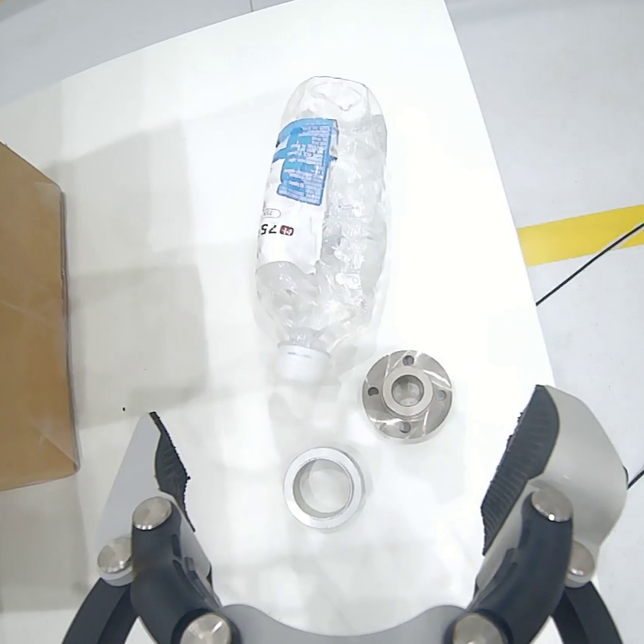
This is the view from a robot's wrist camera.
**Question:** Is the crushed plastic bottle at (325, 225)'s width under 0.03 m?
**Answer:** no

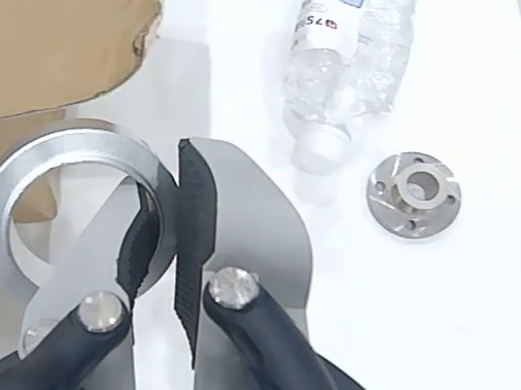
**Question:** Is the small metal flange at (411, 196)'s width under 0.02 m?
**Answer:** no

